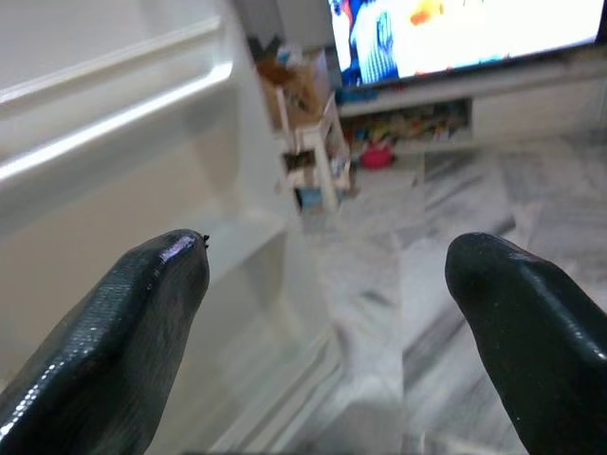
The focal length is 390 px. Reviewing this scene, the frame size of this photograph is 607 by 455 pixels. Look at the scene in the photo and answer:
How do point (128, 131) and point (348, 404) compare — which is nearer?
point (128, 131)

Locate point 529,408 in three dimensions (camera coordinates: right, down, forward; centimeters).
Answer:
(4.3, 3.5, 7.4)

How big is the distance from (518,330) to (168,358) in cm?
6.9

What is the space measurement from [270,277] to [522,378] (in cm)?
52.5

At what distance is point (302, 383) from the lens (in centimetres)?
65.3

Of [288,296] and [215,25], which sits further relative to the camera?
[288,296]

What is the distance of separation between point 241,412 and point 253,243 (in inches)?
11.20

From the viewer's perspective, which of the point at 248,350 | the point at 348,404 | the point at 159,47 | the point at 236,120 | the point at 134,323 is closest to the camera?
the point at 134,323

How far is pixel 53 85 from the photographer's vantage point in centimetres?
31.7

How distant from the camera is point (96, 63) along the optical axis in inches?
13.03

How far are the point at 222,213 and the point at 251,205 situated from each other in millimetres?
40

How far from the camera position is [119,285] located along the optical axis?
66mm

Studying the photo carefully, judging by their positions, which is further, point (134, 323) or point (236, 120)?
point (236, 120)

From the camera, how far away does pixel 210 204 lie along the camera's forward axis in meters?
0.49

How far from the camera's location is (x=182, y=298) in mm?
83

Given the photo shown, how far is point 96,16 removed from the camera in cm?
35.6

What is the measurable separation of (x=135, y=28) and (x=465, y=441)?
93.2 cm

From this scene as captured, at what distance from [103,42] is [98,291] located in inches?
15.13

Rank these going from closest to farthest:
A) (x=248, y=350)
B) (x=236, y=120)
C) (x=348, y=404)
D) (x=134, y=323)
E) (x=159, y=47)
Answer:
(x=134, y=323) < (x=159, y=47) < (x=236, y=120) < (x=248, y=350) < (x=348, y=404)

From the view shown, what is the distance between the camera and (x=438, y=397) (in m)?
0.89

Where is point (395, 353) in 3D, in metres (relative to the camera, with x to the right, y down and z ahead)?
(0.240, 0.328, 1.009)

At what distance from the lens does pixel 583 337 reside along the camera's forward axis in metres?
0.06

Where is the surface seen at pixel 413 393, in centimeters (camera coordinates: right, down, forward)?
(26.1, 39.4, 91.3)
